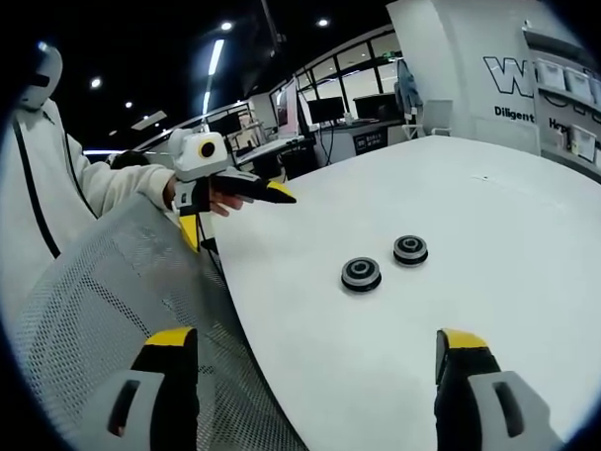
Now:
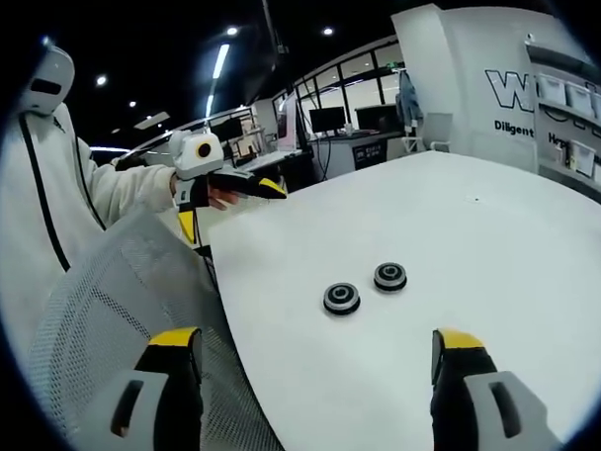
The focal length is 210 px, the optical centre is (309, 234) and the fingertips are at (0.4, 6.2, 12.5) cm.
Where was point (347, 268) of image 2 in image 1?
[363, 245]
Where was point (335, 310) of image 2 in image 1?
[354, 286]
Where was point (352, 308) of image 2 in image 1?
[372, 284]
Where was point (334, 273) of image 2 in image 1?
[350, 250]
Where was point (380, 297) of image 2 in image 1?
[400, 271]
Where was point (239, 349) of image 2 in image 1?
[250, 339]
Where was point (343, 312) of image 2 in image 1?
[362, 289]
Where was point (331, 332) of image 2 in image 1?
[350, 311]
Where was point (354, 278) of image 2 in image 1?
[373, 252]
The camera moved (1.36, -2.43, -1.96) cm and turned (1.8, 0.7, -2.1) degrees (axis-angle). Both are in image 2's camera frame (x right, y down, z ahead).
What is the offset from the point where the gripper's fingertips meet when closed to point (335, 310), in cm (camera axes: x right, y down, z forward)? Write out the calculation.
Match in image 1: (354, 286)
Lens distortion: small
Without the rotation = (354, 286) rotated by (-1.8, -0.7, 2.1) degrees = (350, 295)
Shift in x = 350 - 335 = 15 px
Pixels from centre = 350 - 309 = 41 px
Depth = (focal length * move right - pixels from centre * move ahead) / shift = (210 * 1.36 - 41 * (-1.96)) / 15 = (285.6 - (-80.36)) / 15 = 365.96 / 15 = 24.4 cm
Right of the camera ~ 3.1 cm
Down from the camera ~ 9.2 cm
From the fingertips = (right, down, depth) - fingertips = (3.1, 9.2, 24.4) - (0.4, 6.2, 12.5) = (2.7, 3.0, 11.9) cm
If I closed now, would that point be between the fingertips? no
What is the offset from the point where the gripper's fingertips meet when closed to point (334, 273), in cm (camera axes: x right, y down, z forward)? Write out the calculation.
Match in image 1: (350, 250)
Lens distortion: small
Without the rotation = (350, 250) rotated by (-1.8, -0.7, 2.1) degrees = (347, 258)
Shift in y = 258 - 273 = -15 px
Pixels from centre = 258 - 234 = 24 px
Depth = (focal length * move down - pixels from centre * move ahead) / shift = (210 * (-2.43) - 24 * (-1.96)) / (-15) = (-510.3 - (-47.04)) / (-15) = -463.26 / (-15) = 30.9 cm
Right of the camera = (x - centre x) * depth / focal length = (334 - 309) * 30.9 / 210 = 3.7 cm
Down from the camera = (y - centre y) * depth / focal length = (273 - 234) * 30.9 / 210 = 5.7 cm
From the fingertips = (right, down, depth) - fingertips = (3.7, 5.7, 30.9) - (0.4, 6.2, 12.5) = (3.3, -0.5, 18.4) cm
If I closed now, would that point be between the fingertips? no
